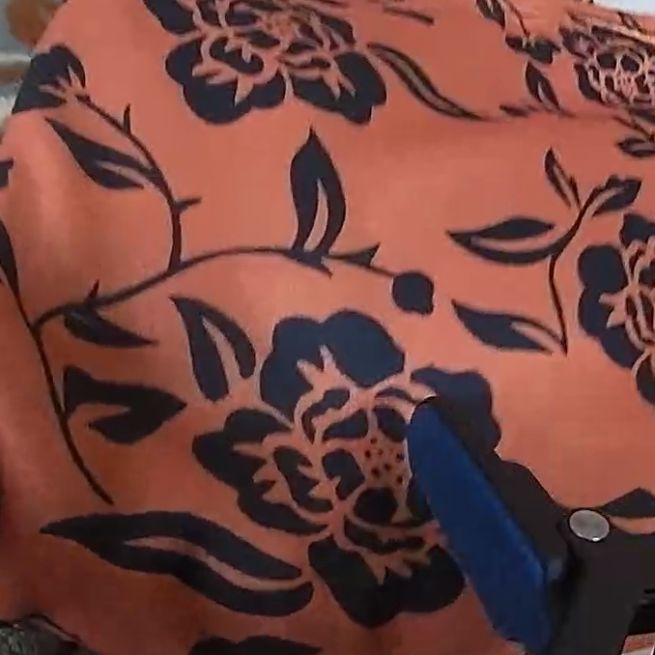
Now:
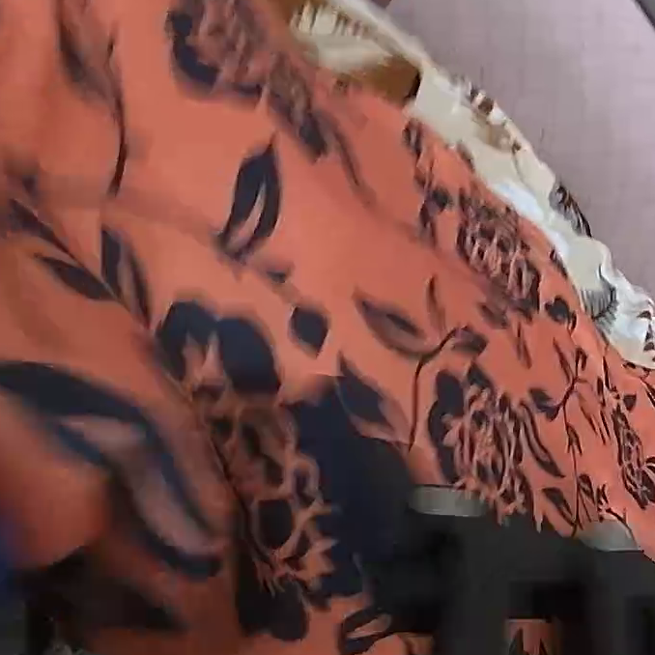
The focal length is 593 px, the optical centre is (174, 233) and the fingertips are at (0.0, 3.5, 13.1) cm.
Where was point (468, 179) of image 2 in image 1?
[567, 11]
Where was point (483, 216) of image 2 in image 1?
[598, 42]
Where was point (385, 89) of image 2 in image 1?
out of view
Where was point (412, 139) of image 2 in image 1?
[490, 6]
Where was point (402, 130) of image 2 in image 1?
[476, 2]
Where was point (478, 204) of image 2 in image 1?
[587, 31]
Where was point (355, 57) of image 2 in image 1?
out of view
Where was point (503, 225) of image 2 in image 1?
[621, 39]
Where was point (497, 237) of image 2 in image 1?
[619, 56]
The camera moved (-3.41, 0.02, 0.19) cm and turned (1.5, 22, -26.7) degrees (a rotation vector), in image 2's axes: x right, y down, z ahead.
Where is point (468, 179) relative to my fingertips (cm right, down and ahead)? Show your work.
In image 1: (567, 11)
Lens distortion: too large to triangulate
Depth by eye ≈ 26.8 cm
Right of the camera ≈ 14.6 cm
Down from the camera ≈ -2.7 cm
From the fingertips = (right, down, depth) − fingertips = (14.6, -2.7, 26.8) − (0.0, 3.5, 13.1) = (14.6, -6.2, 13.7) cm
Between the fingers? no
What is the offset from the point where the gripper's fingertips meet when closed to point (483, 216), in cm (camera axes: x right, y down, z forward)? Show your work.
In image 1: (598, 42)
Lens distortion: too large to triangulate
Depth by eye ≈ 25.6 cm
Right of the camera ≈ 14.8 cm
Down from the camera ≈ -0.8 cm
From the fingertips = (right, down, depth) − fingertips = (14.8, -0.8, 25.6) − (0.0, 3.5, 13.1) = (14.8, -4.3, 12.5) cm
Between the fingers? no
